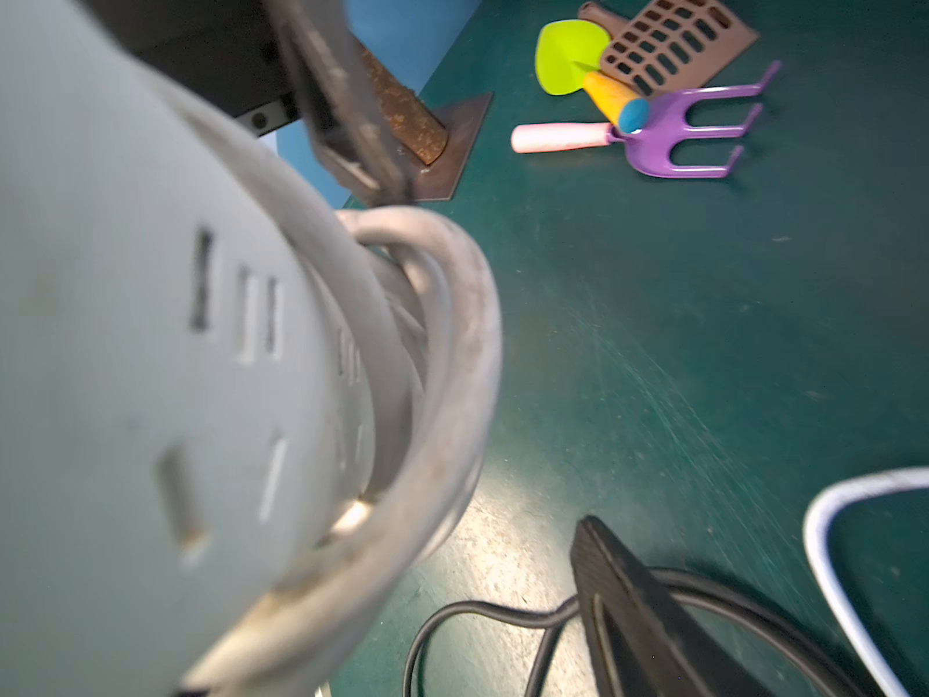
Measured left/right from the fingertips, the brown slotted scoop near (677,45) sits 20.8cm to the right.
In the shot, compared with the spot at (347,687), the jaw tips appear higher.
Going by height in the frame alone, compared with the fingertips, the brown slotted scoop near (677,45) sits higher.
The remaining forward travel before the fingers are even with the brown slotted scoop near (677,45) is 33.5cm.
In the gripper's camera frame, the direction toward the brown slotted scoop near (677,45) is up.
